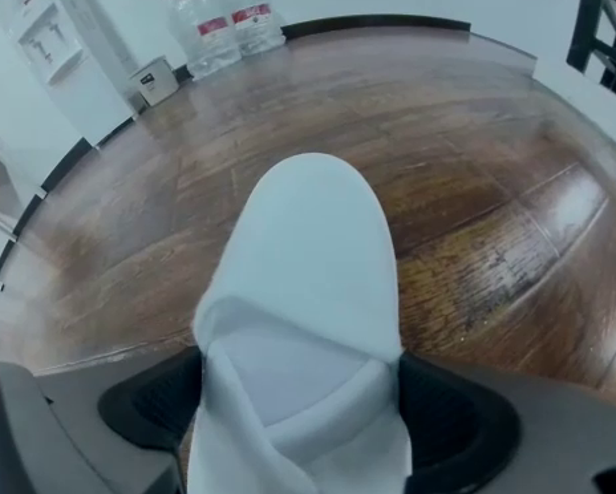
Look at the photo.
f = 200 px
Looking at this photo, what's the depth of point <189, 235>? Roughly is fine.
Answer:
0.18 m
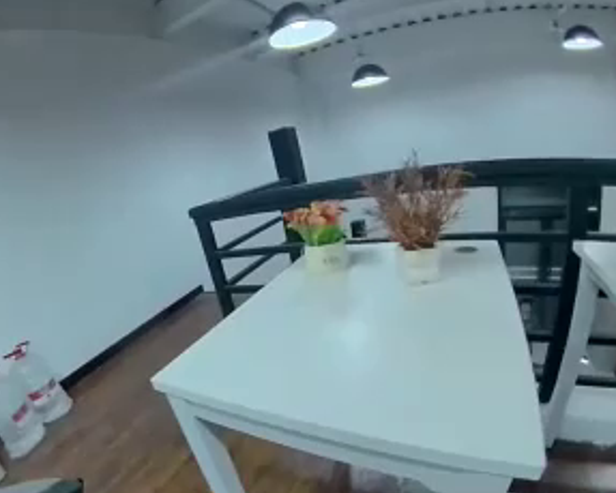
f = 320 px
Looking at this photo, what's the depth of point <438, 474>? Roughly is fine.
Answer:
0.35 m
